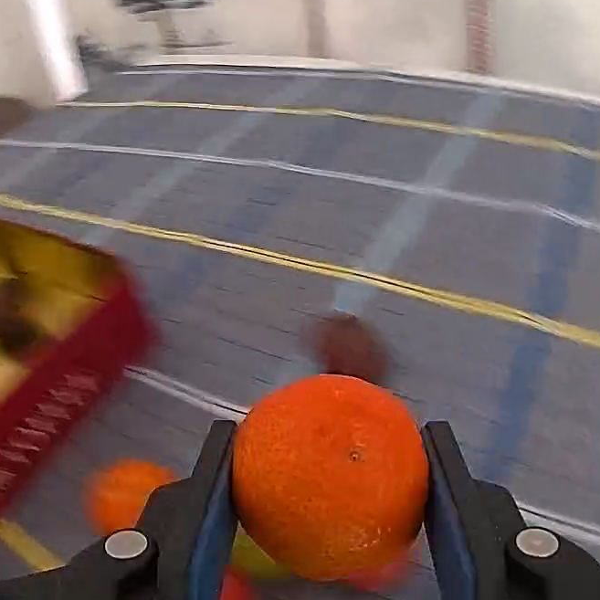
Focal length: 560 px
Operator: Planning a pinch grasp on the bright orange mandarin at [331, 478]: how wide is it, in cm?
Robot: About 3.6 cm.
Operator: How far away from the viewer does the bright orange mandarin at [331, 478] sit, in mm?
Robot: About 95 mm.
